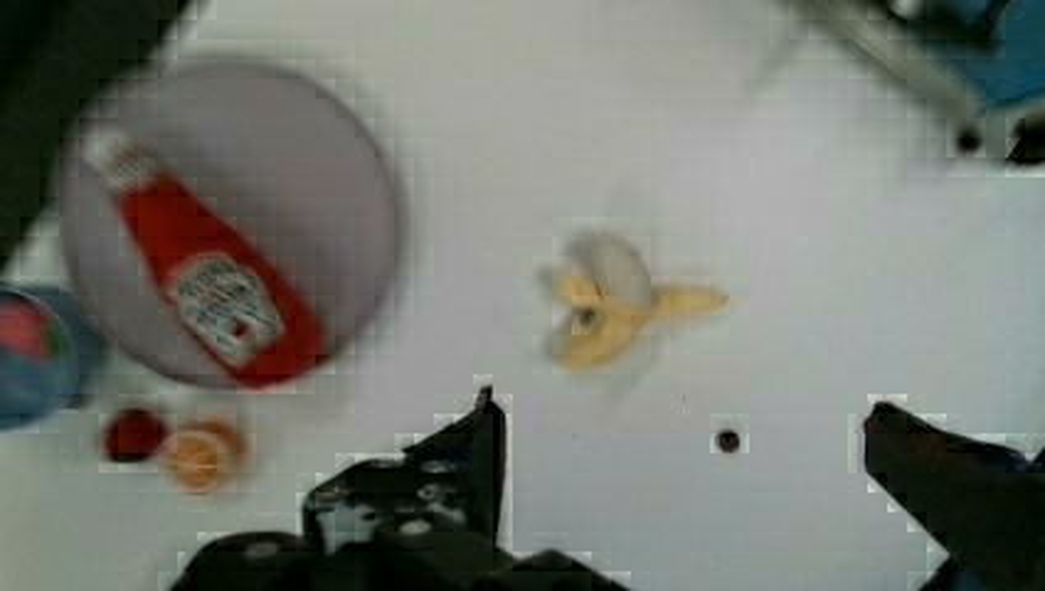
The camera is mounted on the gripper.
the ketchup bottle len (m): 0.21
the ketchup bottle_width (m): 0.06
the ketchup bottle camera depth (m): 0.49
